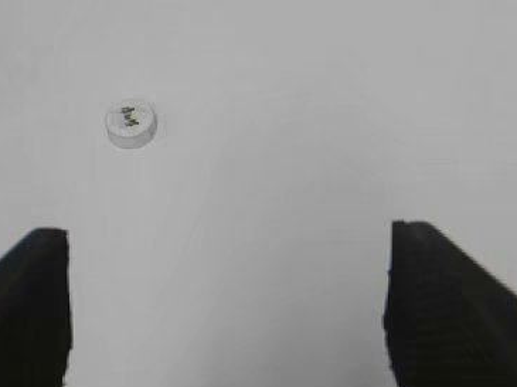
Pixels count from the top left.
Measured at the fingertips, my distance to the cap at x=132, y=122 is 0.297m.
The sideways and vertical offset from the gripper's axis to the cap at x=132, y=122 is 0.054m left and 0.091m down.
